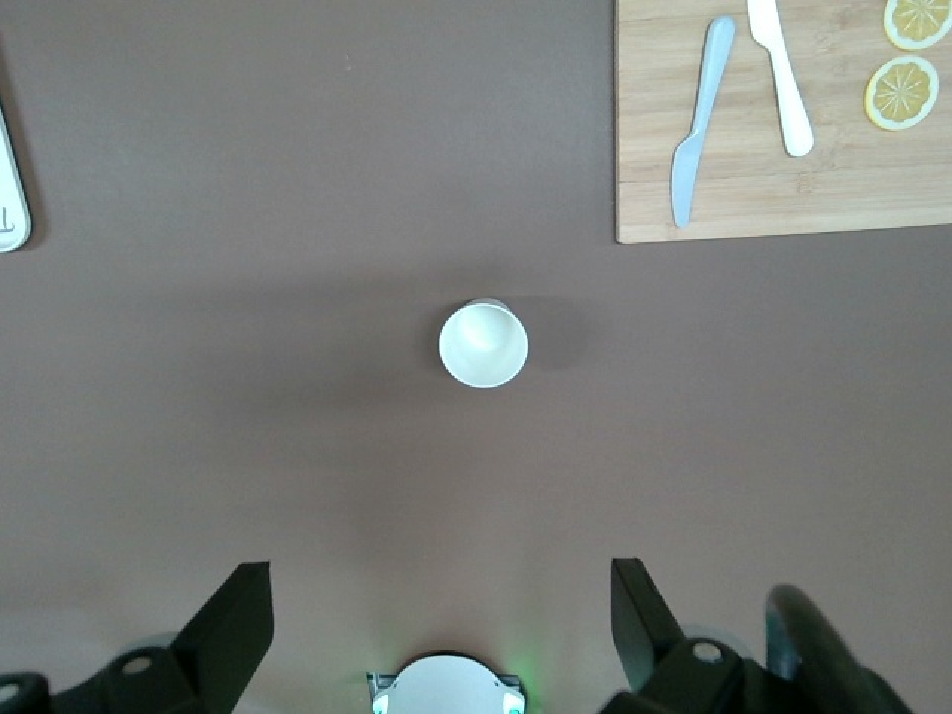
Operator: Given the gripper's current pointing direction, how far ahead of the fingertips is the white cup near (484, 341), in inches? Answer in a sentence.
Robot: Along where the gripper points, the separation between its tips and the white cup near (484, 341) is 16.1 in.
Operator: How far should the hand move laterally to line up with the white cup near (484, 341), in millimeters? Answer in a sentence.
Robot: For the fingers to line up with the white cup near (484, 341), the hand should shift 19 mm to the right.
